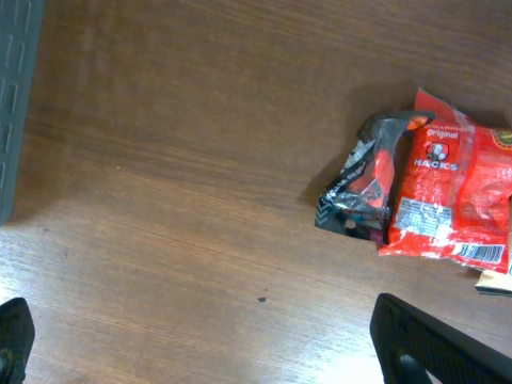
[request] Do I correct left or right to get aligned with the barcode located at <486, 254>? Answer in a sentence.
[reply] Horizontally, the barcode located at <486, 254> is offset from the gripper to the right.
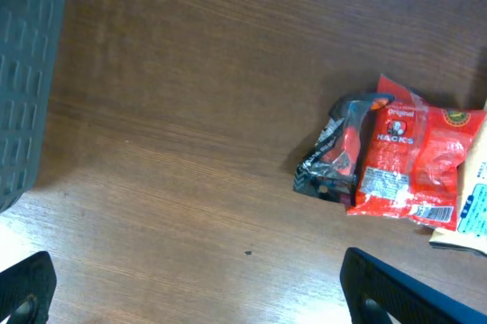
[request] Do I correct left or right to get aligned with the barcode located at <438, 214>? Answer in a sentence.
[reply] Horizontally, the barcode located at <438, 214> is offset from the gripper to the right.
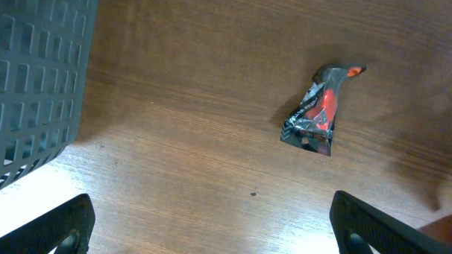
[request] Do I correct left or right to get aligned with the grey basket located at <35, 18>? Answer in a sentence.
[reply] Horizontally, the grey basket located at <35, 18> is offset from the gripper to the left.
